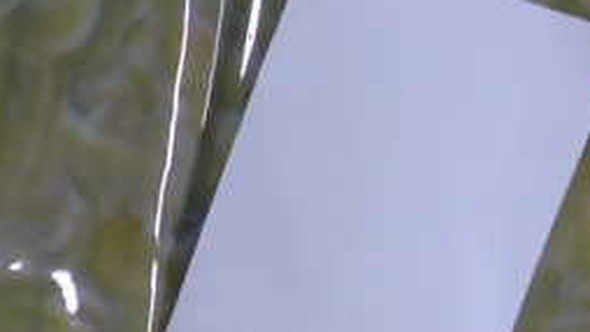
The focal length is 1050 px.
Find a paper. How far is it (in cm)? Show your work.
Pixel: (433, 84)
Edge pixels: (231, 155), (535, 263)
Size in pixels = sqrt((535 - 231)^2 + (263 - 155)^2) = 323 px
Physical size ≈ 20.6 cm
Distance from the camera = focal length * physical size / size in pixels = 1050 * 20.6 / 323 = 67.0 cm
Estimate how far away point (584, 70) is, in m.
0.65
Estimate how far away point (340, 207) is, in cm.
63.0
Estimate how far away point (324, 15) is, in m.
0.61
